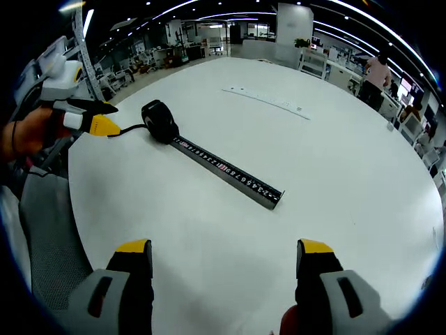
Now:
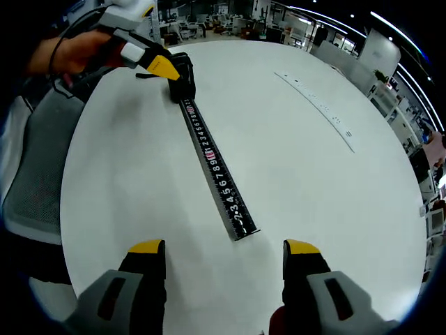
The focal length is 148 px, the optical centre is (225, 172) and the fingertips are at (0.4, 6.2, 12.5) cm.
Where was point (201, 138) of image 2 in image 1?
[208, 160]
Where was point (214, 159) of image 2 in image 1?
[227, 168]
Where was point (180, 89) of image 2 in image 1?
[165, 132]
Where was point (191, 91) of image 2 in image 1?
[175, 130]
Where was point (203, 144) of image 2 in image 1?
[212, 162]
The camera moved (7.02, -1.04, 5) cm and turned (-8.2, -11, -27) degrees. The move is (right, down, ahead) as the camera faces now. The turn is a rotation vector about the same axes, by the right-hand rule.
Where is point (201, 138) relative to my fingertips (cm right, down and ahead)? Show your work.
In image 1: (208, 160)
Lens distortion: small
With the camera's turn undone = (208, 160) rotated by (8.2, 11, 27) degrees = (248, 139)
Parallax in x = 248 − 201 = 47 px
Pixels from centre = 248 − 225 = 23 px
Depth = (focal length × move right − pixels from centre × move ahead) / parallax = (148 × 7.02 − 23 × 5) / 47 = (1038.96 − 115) / 47 = 923.96 / 47 = 19.7 cm
Right of the camera ≈ -3.4 cm
Down from the camera ≈ -4.7 cm
Offset = (right, down, depth) − fingertips = (-3.4, -4.7, 19.7) − (0.4, 6.2, 12.5) = (-3.8, -10.9, 7.2) cm
Would closing now pinch that exact spot? no
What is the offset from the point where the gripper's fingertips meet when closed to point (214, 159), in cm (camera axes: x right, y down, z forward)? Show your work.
In image 1: (227, 168)
Lens distortion: small
With the camera's turn undone = (227, 168) rotated by (8.2, 11, 27) degrees = (262, 155)
Parallax in x = 262 − 214 = 48 px
Pixels from centre = 262 − 225 = 37 px
Depth = (focal length × move right − pixels from centre × move ahead) / parallax = (148 × 7.02 − 37 × 5) / 48 = (1038.96 − 185) / 48 = 853.96 / 48 = 17.8 cm
Right of the camera = (x − centre x) × depth / focal length = (214 − 225) × 17.8 / 148 = -1.3 cm
Down from the camera = (y − centre y) × depth / focal length = (159 − 172) × 17.8 / 148 = -1.6 cm
Offset = (right, down, depth) − fingertips = (-1.3, -1.6, 17.8) − (0.4, 6.2, 12.5) = (-1.7, -7.8, 5.3) cm
Would closing now pinch that exact spot? no
